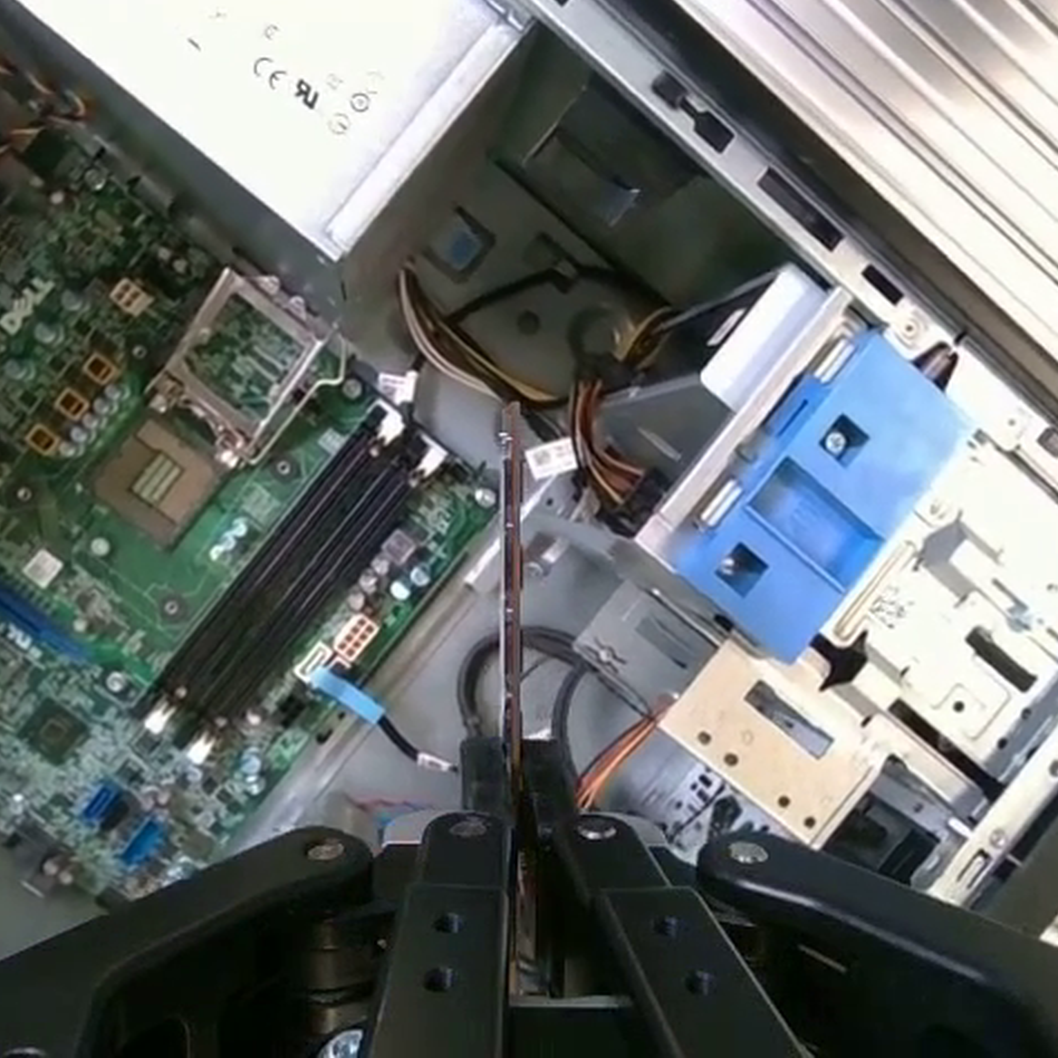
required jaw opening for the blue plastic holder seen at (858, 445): 43 mm.
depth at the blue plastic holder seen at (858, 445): 234 mm.
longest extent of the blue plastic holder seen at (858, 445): 82 mm.
